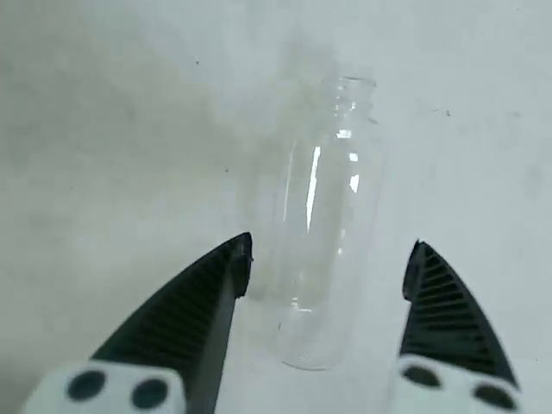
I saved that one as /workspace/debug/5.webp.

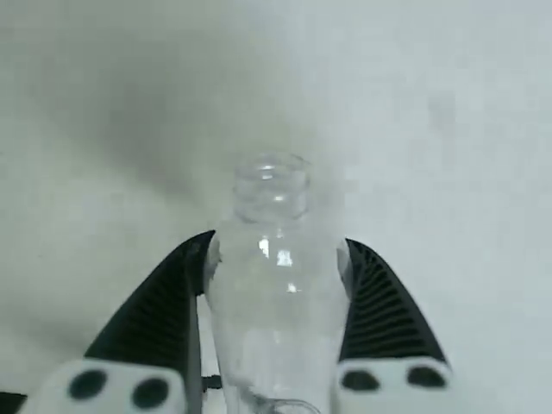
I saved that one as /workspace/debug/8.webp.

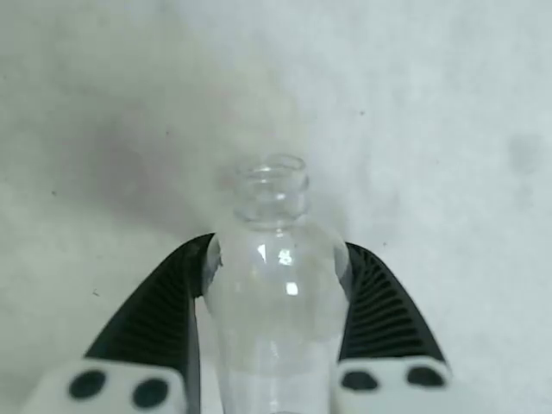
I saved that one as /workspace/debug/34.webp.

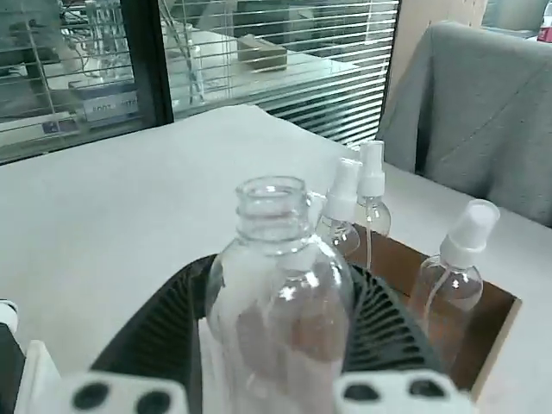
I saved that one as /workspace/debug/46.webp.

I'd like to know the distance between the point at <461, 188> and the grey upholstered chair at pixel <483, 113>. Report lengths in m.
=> 0.127 meters
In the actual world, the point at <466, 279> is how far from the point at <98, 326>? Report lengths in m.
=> 0.320 meters
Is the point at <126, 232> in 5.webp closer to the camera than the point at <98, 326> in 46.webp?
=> Yes
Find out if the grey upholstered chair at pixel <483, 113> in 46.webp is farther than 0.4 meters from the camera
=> Yes
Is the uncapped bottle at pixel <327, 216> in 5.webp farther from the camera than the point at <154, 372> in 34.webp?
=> Yes
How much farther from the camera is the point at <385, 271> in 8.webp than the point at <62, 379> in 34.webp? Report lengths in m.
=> 0.037 meters
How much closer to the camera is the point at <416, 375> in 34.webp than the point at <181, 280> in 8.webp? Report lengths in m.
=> 0.032 meters
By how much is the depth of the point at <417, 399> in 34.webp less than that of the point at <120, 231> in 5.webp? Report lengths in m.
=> 0.100 meters
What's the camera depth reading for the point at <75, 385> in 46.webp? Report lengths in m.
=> 0.073 meters
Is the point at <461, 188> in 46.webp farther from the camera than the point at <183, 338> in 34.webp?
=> Yes
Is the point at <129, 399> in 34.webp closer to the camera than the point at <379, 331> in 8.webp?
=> Yes
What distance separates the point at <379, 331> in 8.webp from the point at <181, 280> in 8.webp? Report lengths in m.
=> 0.055 meters
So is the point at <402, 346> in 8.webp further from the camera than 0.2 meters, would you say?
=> No
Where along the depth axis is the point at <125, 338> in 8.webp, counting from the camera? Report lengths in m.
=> 0.089 meters
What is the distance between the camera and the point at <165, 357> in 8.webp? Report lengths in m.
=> 0.085 meters
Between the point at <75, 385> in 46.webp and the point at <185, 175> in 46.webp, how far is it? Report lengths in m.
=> 0.543 meters
